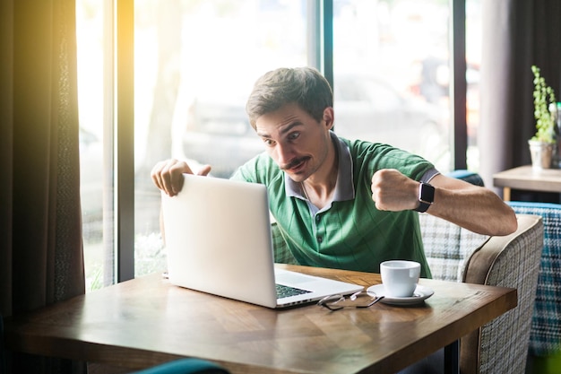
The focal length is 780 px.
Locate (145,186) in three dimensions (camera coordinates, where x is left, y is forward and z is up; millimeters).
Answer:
(424, 2467, 3)

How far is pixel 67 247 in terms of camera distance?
1.92 meters

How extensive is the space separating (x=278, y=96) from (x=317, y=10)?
3.61 feet

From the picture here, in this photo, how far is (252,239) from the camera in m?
1.71

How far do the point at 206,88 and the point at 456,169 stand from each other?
2100 millimetres

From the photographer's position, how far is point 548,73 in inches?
180

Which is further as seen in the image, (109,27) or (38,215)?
(109,27)

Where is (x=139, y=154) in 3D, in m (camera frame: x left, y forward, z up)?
(0.44, 2.45, 0.10)

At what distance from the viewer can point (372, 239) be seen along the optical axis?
2.33m

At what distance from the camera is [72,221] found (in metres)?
1.92

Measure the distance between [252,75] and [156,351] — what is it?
1.69 m

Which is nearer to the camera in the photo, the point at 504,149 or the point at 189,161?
the point at 189,161

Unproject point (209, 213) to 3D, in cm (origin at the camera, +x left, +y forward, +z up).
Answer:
(16, 180, -6)

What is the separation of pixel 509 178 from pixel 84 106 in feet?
7.54

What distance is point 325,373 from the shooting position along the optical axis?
4.28 ft

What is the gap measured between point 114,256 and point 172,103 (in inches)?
21.8

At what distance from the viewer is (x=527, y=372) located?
3.12 m

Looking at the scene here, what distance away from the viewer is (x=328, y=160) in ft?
7.80

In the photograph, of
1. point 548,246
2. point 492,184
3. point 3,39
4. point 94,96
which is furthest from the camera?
point 492,184

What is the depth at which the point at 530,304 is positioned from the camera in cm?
245

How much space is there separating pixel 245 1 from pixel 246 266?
1443 mm

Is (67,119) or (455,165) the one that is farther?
(455,165)

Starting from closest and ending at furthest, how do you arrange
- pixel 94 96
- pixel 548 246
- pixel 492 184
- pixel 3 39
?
pixel 3 39, pixel 94 96, pixel 548 246, pixel 492 184
